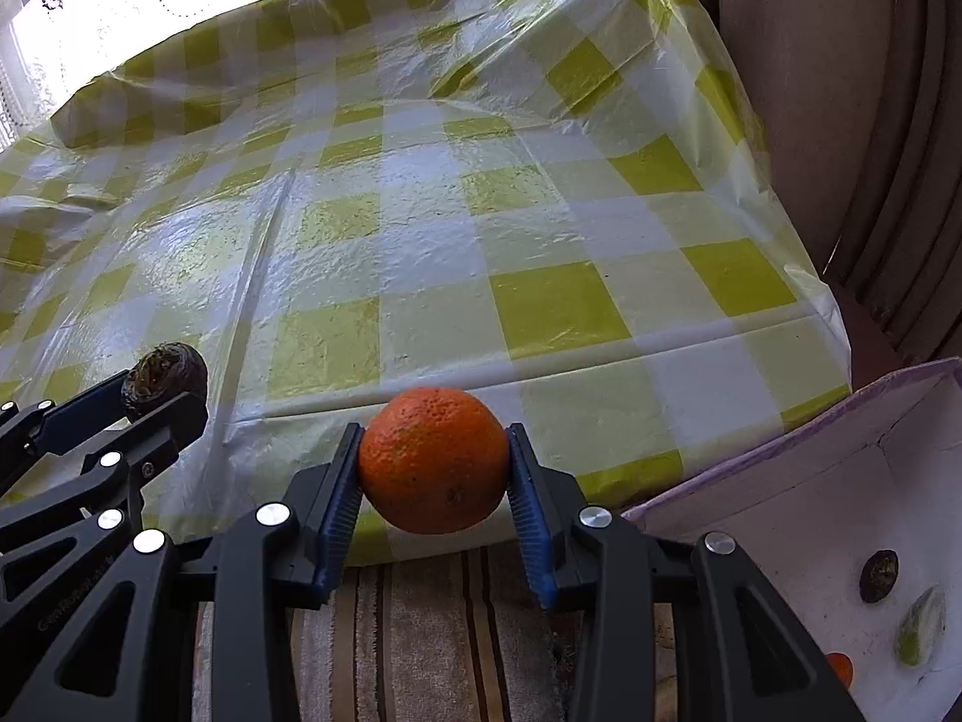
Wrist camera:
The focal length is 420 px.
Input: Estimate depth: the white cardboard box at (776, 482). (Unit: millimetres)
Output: Close to 145 mm.
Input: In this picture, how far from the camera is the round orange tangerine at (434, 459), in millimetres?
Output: Roughly 97 mm.
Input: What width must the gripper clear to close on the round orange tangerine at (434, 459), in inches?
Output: It's about 1.5 in across.
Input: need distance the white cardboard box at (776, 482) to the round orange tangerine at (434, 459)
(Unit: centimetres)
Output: I'd say 17.6 cm.
